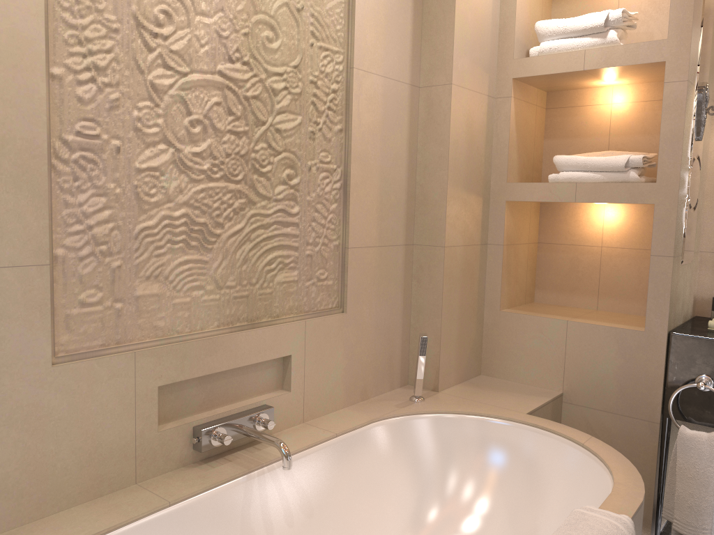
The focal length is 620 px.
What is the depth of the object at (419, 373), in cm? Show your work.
Opposite edges: (420, 336), (416, 402)
Physical span ≈ 25.5 cm
Apparent span = √((420 - 416)² + (402 - 336)²) = 66 px
Depth = focal length × physical span / apparent span = 620 × 25.5 / 66 = 239.5 cm
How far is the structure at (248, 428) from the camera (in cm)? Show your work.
Opposite edges: (192, 433), (290, 453)
Physical span ≈ 29.2 cm
Apparent span = √((290 - 192)² + (453 - 433)²) = 100 px
Depth = focal length × physical span / apparent span = 620 × 29.2 / 100 = 181.0 cm
